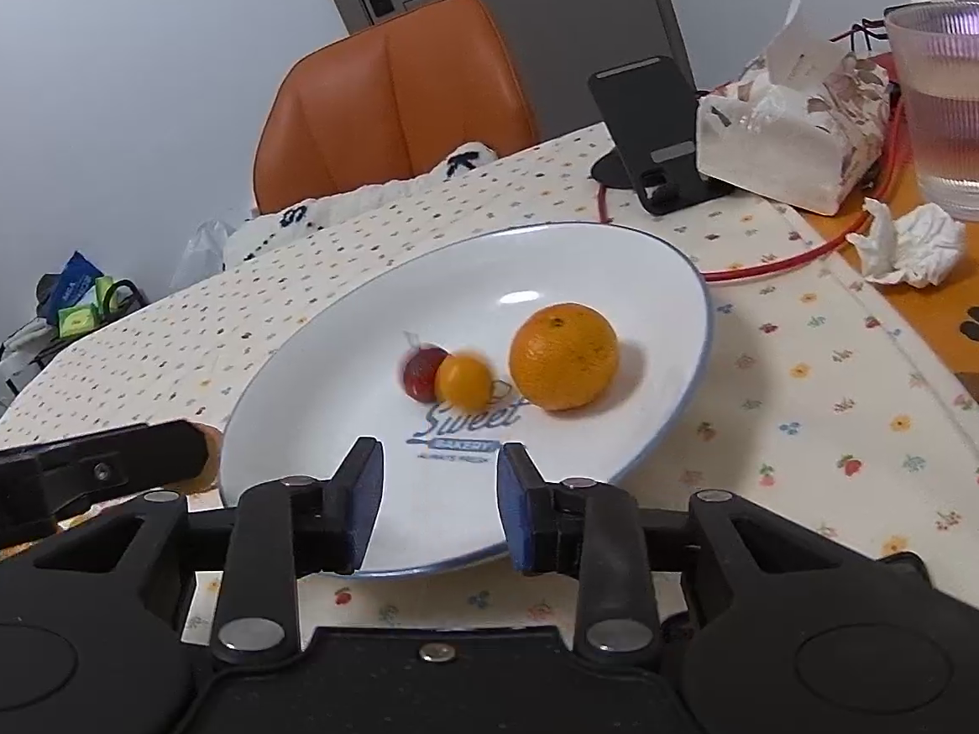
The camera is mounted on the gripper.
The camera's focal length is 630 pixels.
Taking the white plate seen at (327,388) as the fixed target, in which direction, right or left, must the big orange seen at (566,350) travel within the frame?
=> Left
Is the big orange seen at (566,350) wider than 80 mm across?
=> No
